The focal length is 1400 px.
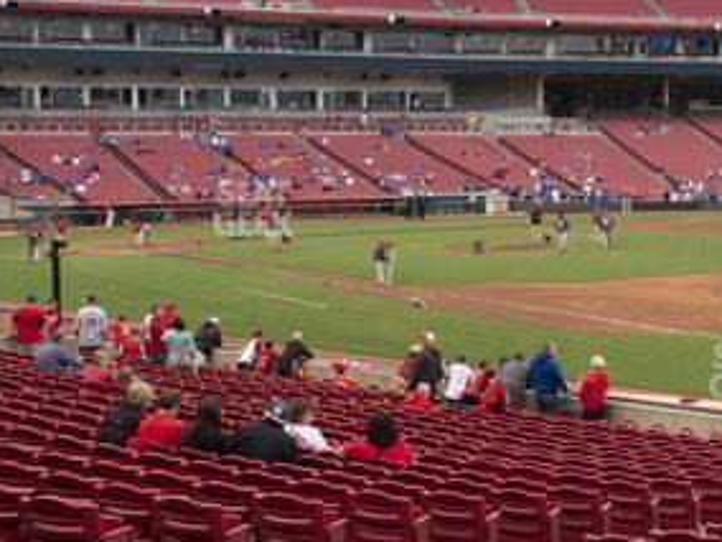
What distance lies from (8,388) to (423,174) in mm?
55138

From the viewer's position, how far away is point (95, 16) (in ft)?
256

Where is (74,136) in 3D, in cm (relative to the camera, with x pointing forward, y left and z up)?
(7398, 1465, 697)

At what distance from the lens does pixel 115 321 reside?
32.3 metres

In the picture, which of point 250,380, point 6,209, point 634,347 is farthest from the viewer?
point 6,209

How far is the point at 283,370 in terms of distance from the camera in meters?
24.7

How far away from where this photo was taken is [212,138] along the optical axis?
75.1m

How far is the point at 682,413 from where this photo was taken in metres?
22.9

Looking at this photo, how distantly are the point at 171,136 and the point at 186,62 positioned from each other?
518 centimetres

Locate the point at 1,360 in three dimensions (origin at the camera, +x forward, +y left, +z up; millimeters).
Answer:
(24141, 5972, -1485)

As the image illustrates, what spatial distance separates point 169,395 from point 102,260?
35.1m

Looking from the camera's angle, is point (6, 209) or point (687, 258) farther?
point (6, 209)

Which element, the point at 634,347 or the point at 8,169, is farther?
the point at 8,169

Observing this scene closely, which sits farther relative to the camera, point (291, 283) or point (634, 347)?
point (291, 283)

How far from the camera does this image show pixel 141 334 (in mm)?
30570

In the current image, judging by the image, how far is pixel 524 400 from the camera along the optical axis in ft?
79.3

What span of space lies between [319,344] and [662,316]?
9239 millimetres

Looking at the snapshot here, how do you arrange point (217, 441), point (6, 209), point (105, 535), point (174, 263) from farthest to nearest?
1. point (6, 209)
2. point (174, 263)
3. point (217, 441)
4. point (105, 535)

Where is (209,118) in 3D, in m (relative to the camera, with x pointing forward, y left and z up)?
(78.20, 8.25, 8.41)

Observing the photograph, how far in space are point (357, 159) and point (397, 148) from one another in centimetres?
322

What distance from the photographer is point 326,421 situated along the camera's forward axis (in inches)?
700

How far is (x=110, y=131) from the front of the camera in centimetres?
7526

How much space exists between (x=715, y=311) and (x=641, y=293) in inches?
150
